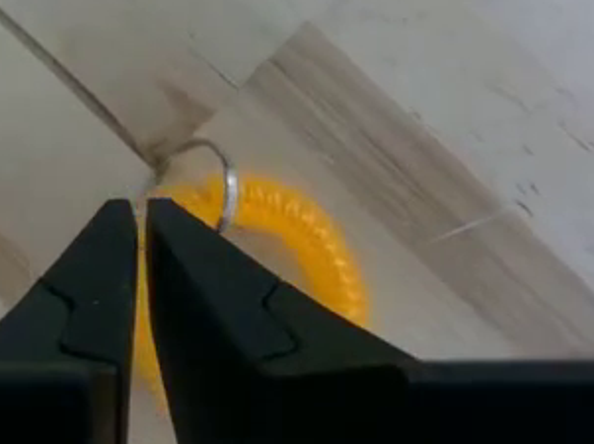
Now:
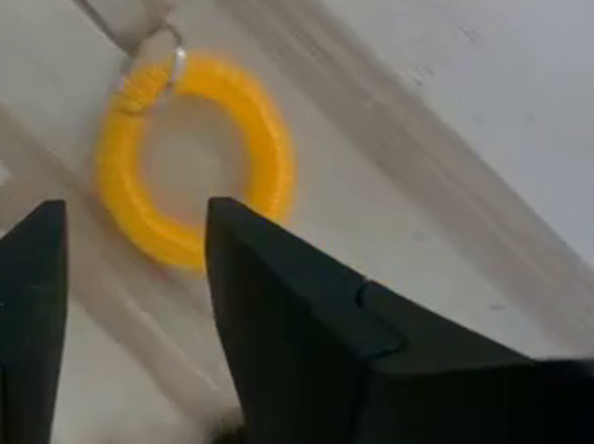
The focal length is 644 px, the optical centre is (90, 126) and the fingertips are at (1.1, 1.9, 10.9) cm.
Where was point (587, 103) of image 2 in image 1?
out of view
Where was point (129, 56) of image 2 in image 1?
[155, 172]
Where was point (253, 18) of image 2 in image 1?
[312, 125]
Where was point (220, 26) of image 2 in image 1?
[269, 134]
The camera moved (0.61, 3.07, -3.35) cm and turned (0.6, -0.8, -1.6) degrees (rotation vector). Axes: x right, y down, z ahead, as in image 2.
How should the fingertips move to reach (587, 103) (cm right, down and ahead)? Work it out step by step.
Same point in image 1: out of view, so can't triangulate
Estimated depth ≈ 15.8 cm
Right of the camera ≈ 12.4 cm
Down from the camera ≈ -0.6 cm
Offset = (right, down, depth) - fingertips = (12.4, -0.6, 15.8) - (1.1, 1.9, 10.9) = (11.3, -2.5, 4.9) cm
Would the fingertips close on that exact spot? no
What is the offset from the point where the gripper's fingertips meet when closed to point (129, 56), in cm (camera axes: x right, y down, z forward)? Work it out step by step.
Same point in image 1: (155, 172)
Lens distortion: small
Without the rotation = (155, 172) rotated by (-0.6, 0.8, 1.6) degrees = (163, 181)
Shift in y = 181 - 56 = 125 px
Pixels from centre = 181 - 126 = 55 px
Depth = (focal length × move down - pixels from centre × move ahead) / shift = (644 × 3.07 - 55 × (-3.35)) / 125 = (1977.08 - (-184.25)) / 125 = 2161.33 / 125 = 17.3 cm
Right of the camera = (x - centre x) × depth / focal length = (129 - 90) × 17.3 / 644 = 1.0 cm
Down from the camera = (y - centre y) × depth / focal length = (56 - 126) × 17.3 / 644 = -1.9 cm
Offset = (right, down, depth) - fingertips = (1.0, -1.9, 17.3) - (1.1, 1.9, 10.9) = (-0.1, -3.8, 6.4) cm
Would the fingertips close on that exact spot? no
